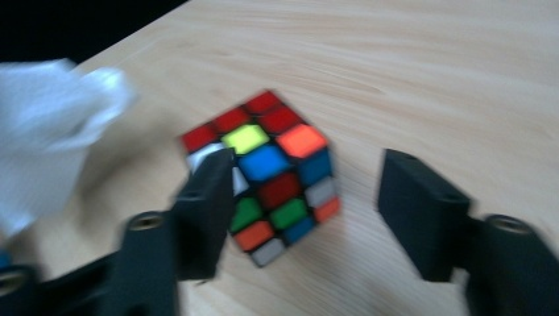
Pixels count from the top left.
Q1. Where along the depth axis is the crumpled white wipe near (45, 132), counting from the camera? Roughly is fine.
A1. The depth at the crumpled white wipe near (45, 132) is 0.16m.

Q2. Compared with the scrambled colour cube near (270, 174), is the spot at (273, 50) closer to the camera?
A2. No

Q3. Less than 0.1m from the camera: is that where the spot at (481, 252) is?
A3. Yes

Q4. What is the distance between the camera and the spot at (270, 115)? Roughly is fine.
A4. From the lens, the spot at (270, 115) is about 0.12m away.

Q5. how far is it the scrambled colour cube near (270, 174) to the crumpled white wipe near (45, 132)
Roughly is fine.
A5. The scrambled colour cube near (270, 174) and the crumpled white wipe near (45, 132) are 0.14m apart.

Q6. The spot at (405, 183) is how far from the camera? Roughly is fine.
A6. Looking through the camera, the spot at (405, 183) is about 0.08m away.

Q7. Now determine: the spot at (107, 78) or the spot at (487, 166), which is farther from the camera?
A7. Of the spot at (107, 78) and the spot at (487, 166), the camera is farther from the spot at (107, 78).

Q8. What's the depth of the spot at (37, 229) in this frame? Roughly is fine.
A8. The depth at the spot at (37, 229) is 0.21m.

